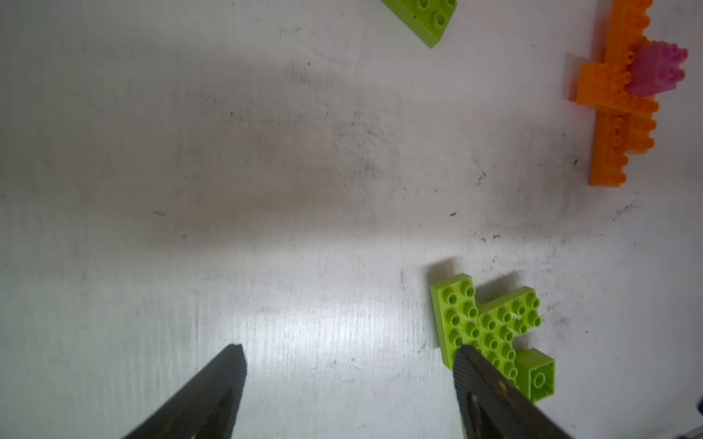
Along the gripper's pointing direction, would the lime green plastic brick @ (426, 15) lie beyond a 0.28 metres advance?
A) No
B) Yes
A
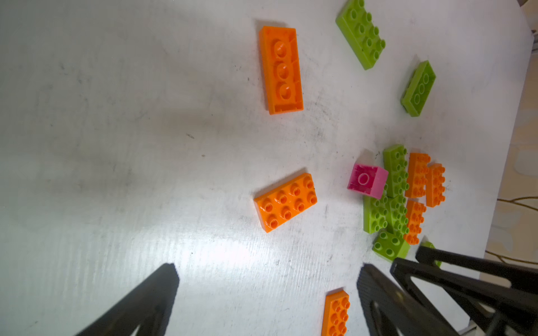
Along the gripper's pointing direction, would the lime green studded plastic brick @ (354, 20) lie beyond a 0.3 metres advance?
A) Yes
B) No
B
